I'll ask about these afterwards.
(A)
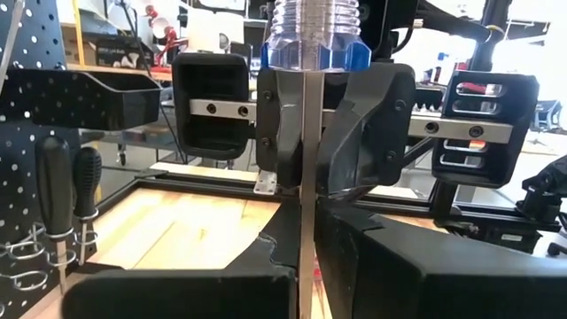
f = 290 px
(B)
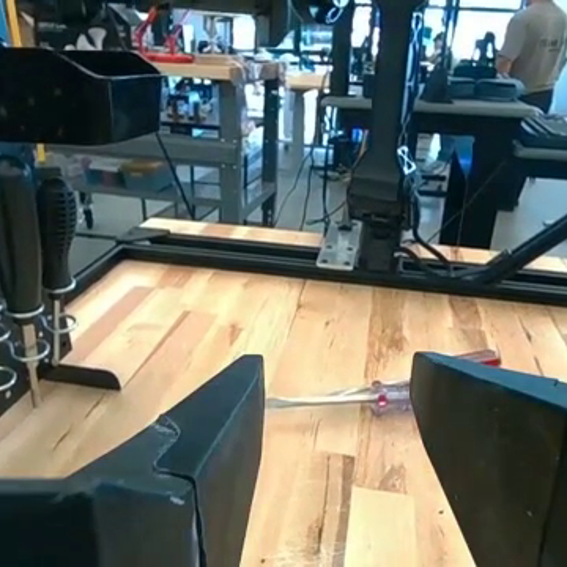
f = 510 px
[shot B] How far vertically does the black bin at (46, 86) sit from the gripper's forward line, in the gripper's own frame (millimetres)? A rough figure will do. 66 millimeters up
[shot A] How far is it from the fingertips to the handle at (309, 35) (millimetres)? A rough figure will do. 62 millimeters
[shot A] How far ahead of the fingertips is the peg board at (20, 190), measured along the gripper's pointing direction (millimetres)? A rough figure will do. 174 millimeters
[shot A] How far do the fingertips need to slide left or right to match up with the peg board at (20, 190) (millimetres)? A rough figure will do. 292 millimeters to the left
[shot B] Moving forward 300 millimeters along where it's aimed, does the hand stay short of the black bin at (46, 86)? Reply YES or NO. NO
